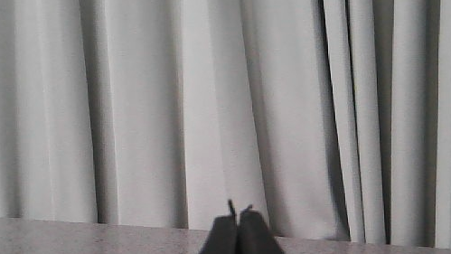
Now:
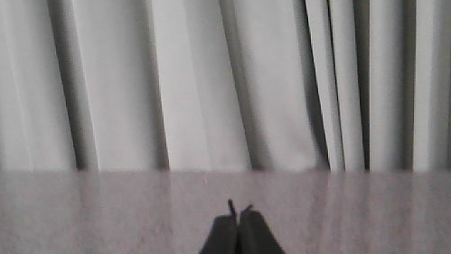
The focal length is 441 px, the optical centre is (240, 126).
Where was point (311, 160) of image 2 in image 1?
[331, 230]
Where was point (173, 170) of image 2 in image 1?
[191, 228]
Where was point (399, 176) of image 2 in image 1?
[421, 252]
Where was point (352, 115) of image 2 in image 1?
[373, 185]
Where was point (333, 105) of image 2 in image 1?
[355, 174]
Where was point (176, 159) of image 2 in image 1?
[195, 221]
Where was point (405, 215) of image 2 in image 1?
out of view
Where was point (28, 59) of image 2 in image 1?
[63, 112]
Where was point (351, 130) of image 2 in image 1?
[372, 201]
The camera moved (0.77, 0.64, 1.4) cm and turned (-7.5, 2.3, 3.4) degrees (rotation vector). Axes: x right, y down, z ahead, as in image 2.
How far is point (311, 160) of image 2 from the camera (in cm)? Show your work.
Same point in image 1: (331, 230)
Lens distortion: small
Corrected for the turn = (331, 230) rotated by (7.5, -2.3, -3.4) degrees = (315, 165)
Disparity in y = 165 - 160 = 5 px, too small to triangulate
Depth by eye: about 67.2 cm
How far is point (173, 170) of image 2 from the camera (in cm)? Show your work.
Same point in image 1: (191, 228)
Lens distortion: small
Corrected for the turn = (191, 228) rotated by (7.5, -2.3, -3.4) degrees = (179, 172)
Disparity in x = 179 - 173 = 6 px, too small to triangulate
Depth by eye: about 68.7 cm
